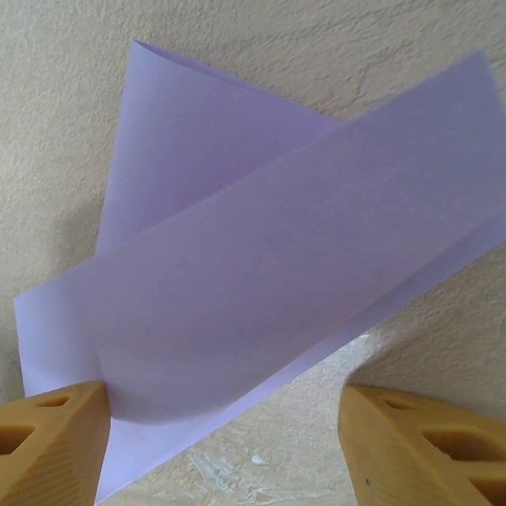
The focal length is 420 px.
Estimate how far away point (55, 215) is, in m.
0.105
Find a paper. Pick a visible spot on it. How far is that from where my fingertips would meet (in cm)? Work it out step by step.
Where the fingertips would meet: pixel (229, 400), depth: about 9.4 cm
Paper: pixel (269, 229), depth: about 7.7 cm
Ahead = object depth - fingertip depth = 7.7 - 9.4 = -1.7 cm
Right of the fingertips: about 0.7 cm
Down from the fingertips: about -3.8 cm
Total distance = sqrt(ahead^2 + right^2 + down^2) = sqrt((-1.7)^2 + 0.7^2 + (-3.8)^2) = 4.2 cm
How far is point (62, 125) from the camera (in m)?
0.093
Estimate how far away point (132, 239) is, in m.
0.089
